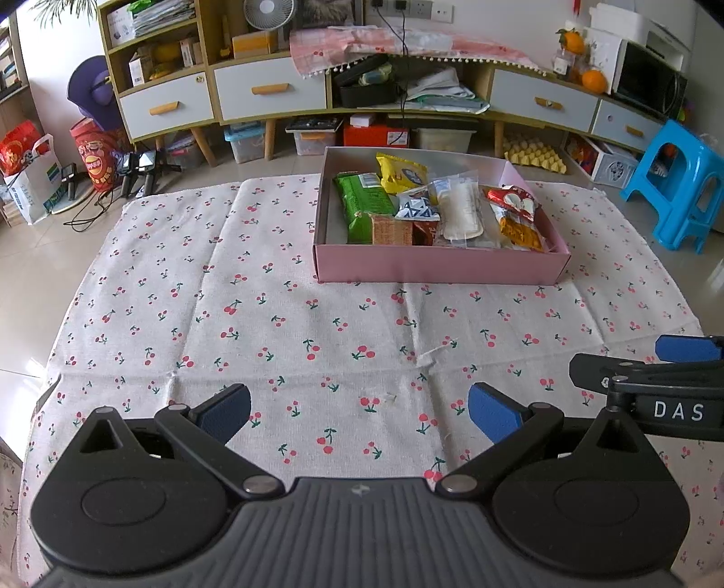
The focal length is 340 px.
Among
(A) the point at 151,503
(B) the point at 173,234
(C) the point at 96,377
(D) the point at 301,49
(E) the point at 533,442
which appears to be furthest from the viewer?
(D) the point at 301,49

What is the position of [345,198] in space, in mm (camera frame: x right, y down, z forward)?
(-14, -111, 332)

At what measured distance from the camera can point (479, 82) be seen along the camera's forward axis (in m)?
0.93

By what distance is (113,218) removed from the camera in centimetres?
95.8

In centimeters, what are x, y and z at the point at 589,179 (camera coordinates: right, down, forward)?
(99.1, -54.9, 112.2)

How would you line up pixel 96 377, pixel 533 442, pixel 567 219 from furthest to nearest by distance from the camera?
1. pixel 567 219
2. pixel 96 377
3. pixel 533 442

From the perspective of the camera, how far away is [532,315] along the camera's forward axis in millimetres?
290

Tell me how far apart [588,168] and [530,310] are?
4.321ft

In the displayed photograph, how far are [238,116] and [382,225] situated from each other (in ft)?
3.20

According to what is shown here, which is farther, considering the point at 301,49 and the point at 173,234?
the point at 301,49

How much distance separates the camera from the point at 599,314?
29.1cm

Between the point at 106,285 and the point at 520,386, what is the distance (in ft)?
1.45

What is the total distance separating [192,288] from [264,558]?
1.029 ft

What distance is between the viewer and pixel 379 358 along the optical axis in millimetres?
260

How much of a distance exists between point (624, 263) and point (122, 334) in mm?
591

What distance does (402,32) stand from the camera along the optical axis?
31.76 inches

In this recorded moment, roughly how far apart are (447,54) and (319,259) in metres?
0.97

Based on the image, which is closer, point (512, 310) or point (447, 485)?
point (447, 485)

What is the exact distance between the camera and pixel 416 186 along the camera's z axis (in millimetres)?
330

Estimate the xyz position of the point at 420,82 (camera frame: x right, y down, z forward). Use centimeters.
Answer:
(20.5, -76.0, 93.9)

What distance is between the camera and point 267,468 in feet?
0.68

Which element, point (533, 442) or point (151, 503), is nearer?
point (151, 503)

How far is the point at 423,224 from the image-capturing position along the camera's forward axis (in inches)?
11.56
